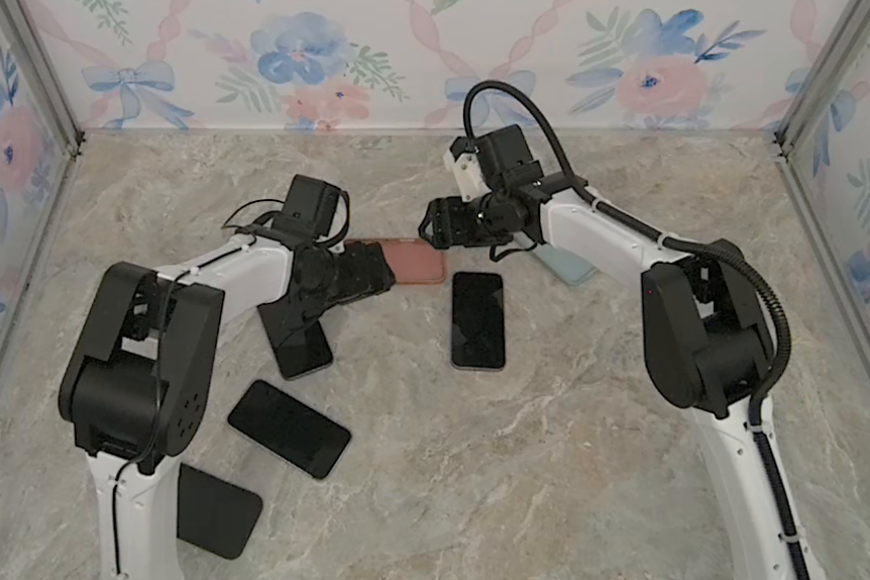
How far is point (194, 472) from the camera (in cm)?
88.5
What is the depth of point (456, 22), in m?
1.105
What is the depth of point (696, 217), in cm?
113.3
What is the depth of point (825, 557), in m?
0.833
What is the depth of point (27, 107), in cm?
115.6
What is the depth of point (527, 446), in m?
0.912
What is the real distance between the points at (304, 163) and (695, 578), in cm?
76.8
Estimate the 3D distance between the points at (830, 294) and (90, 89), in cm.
115.1
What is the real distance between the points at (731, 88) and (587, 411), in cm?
59.9
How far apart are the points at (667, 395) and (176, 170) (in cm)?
81.1
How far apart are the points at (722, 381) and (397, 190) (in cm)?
61.8
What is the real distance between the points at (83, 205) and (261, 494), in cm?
53.8
